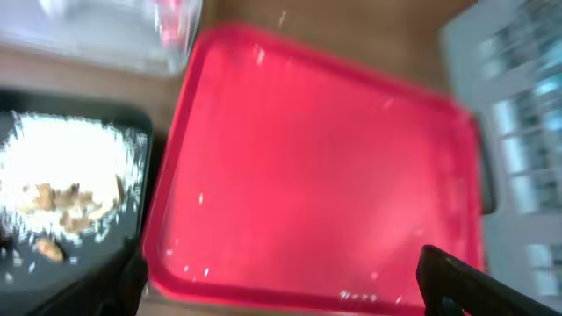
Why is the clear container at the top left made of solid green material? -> It isn't green; it's see-through.
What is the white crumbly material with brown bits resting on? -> It is resting on a black tray.
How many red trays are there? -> One red tray.
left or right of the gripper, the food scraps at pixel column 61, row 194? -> Left
